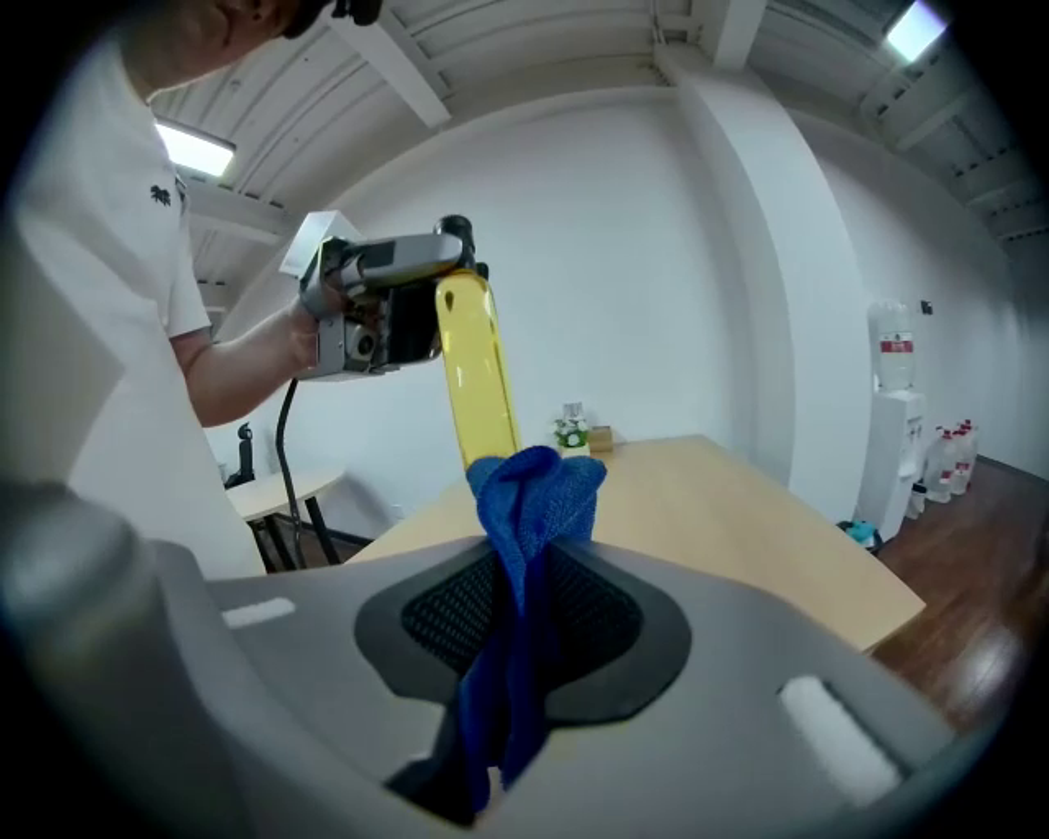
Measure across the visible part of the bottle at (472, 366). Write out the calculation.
Real span: about 3.7 cm
Opposite edges: (447, 371), (503, 361)
Span in pixels = sqrt((503 - 447)^2 + (371 - 361)^2) = 57 px
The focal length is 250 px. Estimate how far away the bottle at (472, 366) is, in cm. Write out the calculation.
Depth = focal length * real span / span in pixels = 250 * 3.7 / 57 = 16.2 cm
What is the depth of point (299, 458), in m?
1.702
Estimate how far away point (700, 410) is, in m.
0.939
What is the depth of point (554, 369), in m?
1.063
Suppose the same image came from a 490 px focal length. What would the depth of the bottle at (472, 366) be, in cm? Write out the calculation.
Depth = focal length * real span / span in pixels = 490 * 3.7 / 57 = 31.8 cm
